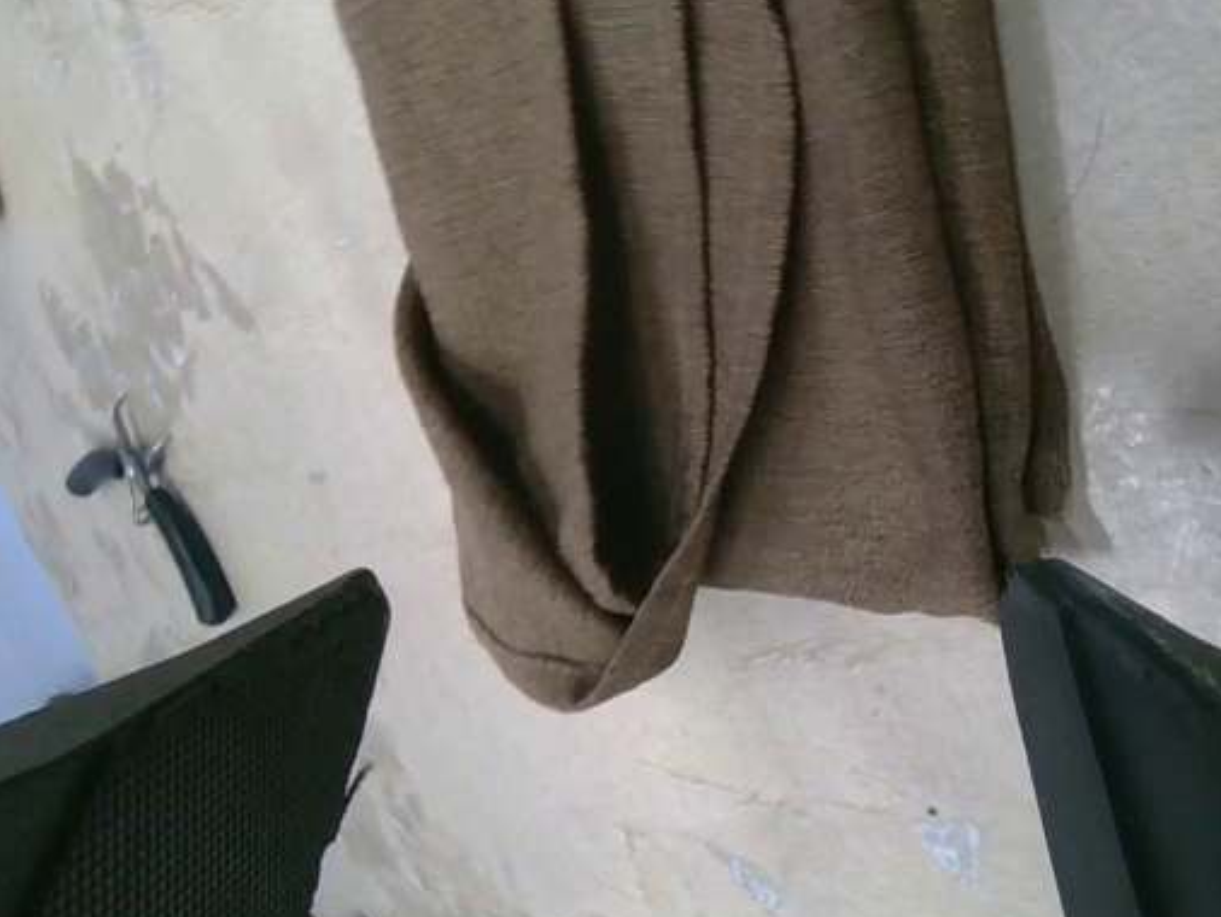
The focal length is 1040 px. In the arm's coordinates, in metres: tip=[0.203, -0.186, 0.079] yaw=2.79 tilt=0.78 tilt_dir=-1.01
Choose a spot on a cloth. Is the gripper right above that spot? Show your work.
Cloth: pixel (729, 365)
Going straight down, the gripper lands at: (893, 474)
Error right in the image ≈ -0.037 m
Error up in the image ≈ 0.013 m
Image right, in the arm's axes = (cos(yaw), sin(yaw)) = (cos(2.79), sin(2.79)) = (-0.939, 0.344)
Image up, in the arm's axes = (-sin(yaw), cos(yaw)) = (-0.344, -0.939)
Move = error right * image right + error up * image up = -0.037 * (-0.939, 0.344) + 0.013 * (-0.344, -0.939) = (0.030, -0.025) m
Goal = tip + move = (0.203, -0.186) + (0.030, -0.025) = (0.233, -0.211) m
Distance to move = sqrt(0.030^2 + (-0.025)^2) = 0.039 m
Lined up (within 0.02 m)? 0.039 >= 0.02, so no
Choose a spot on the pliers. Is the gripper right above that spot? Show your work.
Pliers: pixel (126, 462)
Going straight down, the gripper lands at: (893, 474)
Error right in the image ≈ -0.346 m
Error up in the image ≈ -0.094 m
Image right, in the arm's axes = (cos(yaw), sin(yaw)) = (cos(2.79), sin(2.79)) = (-0.939, 0.344)
Image up, in the arm's axes = (-sin(yaw), cos(yaw)) = (-0.344, -0.939)
Move = error right * image right + error up * image up = -0.346 * (-0.939, 0.344) + (-0.094) * (-0.344, -0.939) = (0.357, -0.031) m
Goal = tip + move = (0.203, -0.186) + (0.357, -0.031) = (0.560, -0.217) m
Distance to move = sqrt(0.357^2 + (-0.031)^2) = 0.358 m
Lined up (within 0.02 m)? 0.358 >= 0.02, so no
